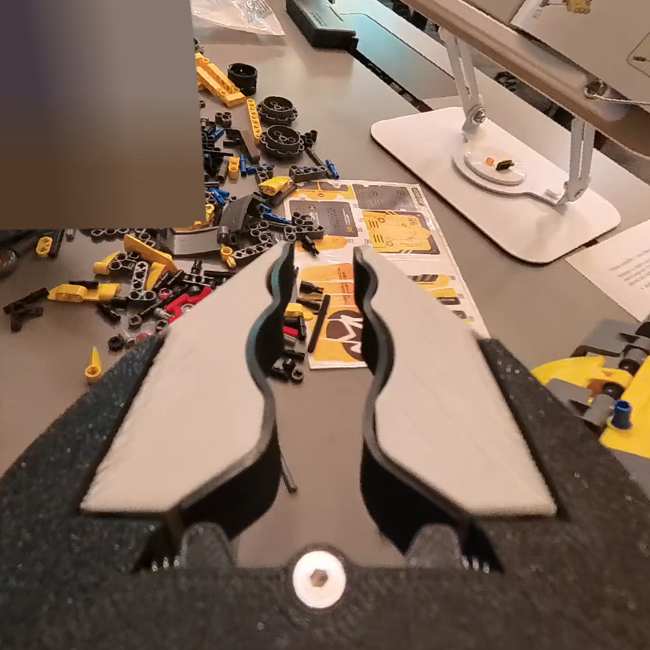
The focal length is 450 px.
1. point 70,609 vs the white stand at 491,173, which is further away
the white stand at 491,173
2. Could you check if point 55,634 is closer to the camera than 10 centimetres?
yes
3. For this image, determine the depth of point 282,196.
35.5 centimetres
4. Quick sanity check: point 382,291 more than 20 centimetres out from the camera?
no
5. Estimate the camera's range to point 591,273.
37.0 centimetres
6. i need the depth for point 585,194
44.0 centimetres
